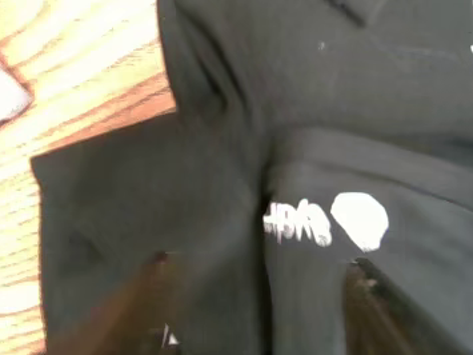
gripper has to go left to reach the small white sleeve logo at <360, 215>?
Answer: No.
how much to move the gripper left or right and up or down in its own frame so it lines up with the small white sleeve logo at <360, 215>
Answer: 4.1 centimetres to the right, 4.2 centimetres down.
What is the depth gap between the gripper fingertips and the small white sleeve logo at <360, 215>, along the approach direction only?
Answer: Around 7.4 centimetres.
